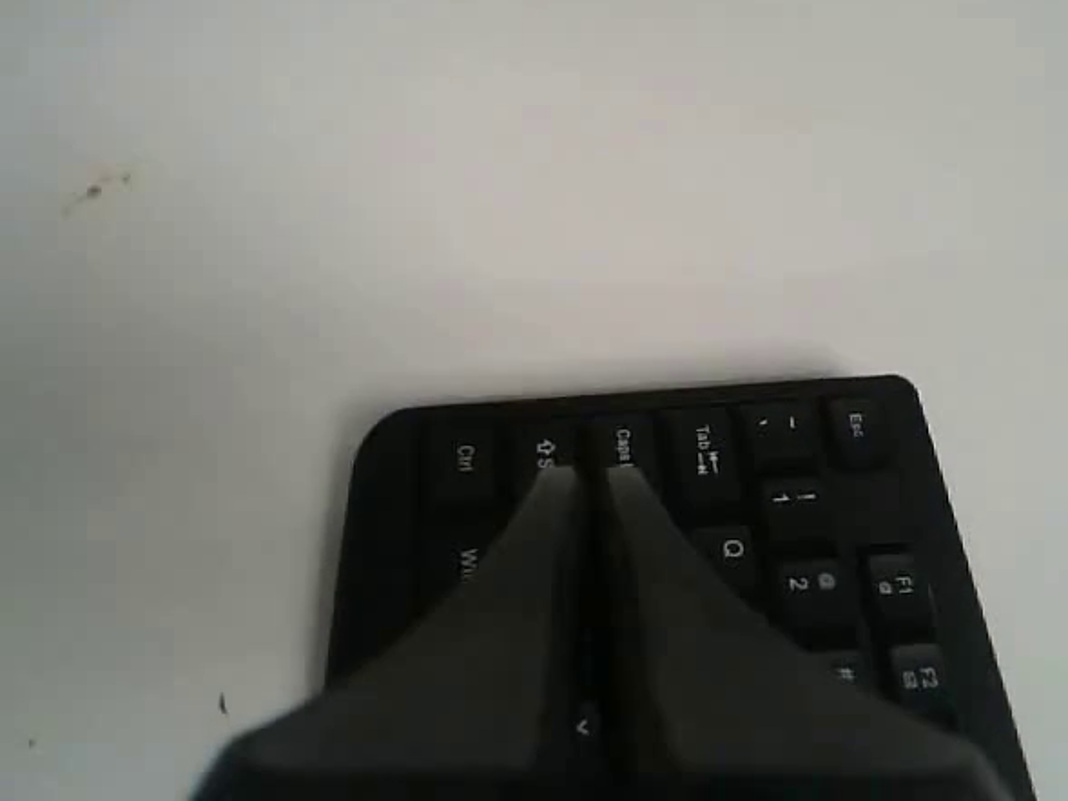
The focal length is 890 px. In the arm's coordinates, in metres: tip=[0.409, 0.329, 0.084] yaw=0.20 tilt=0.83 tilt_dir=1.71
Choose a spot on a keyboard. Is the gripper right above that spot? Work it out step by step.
Keyboard: pixel (804, 484)
Spot straight below the gripper: (550, 665)
Offset right in the image ≈ 0.058 m
Offset up in the image ≈ 0.038 m
Image right, in the arm's axes = (cos(yaw), sin(yaw)) = (cos(0.20), sin(0.20)) = (0.980, 0.199)
Image up, in the arm's axes = (-sin(yaw), cos(yaw)) = (-0.199, 0.980)
Move = offset right × image right + offset up × image up = 0.058 × (0.980, 0.199) + 0.038 × (-0.199, 0.980) = (0.049, 0.049) m
Goal = tip + move = (0.409, 0.329) + (0.049, 0.049) = (0.458, 0.378) m
Length of the move = √(0.049² + 0.049²) = 0.069 m
Lined up (within 0.02 m)? 0.069 ≥ 0.02, so no
